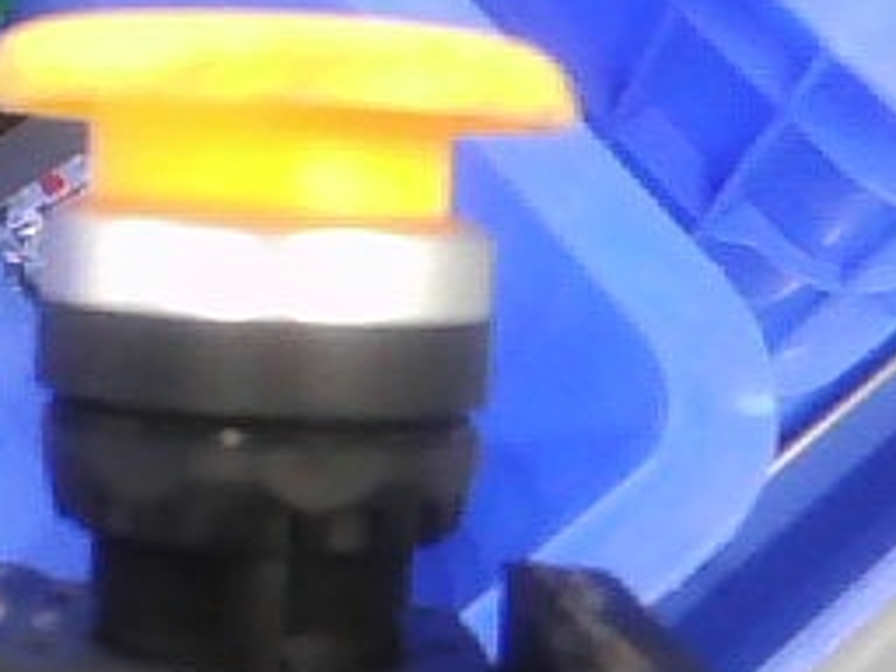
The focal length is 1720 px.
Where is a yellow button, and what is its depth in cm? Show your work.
Pixel: (229, 113)
Edges: (269, 214), (278, 12)
Size in the image = √((278 - 269)² + (214 - 12)²) = 202 px
Real size ≈ 1.2 cm
Distance = focal length · real size / size in the image = 1720 · 1.2 / 202 = 10.2 cm
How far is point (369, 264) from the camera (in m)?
0.102
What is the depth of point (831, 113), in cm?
28.2
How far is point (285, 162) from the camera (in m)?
0.105
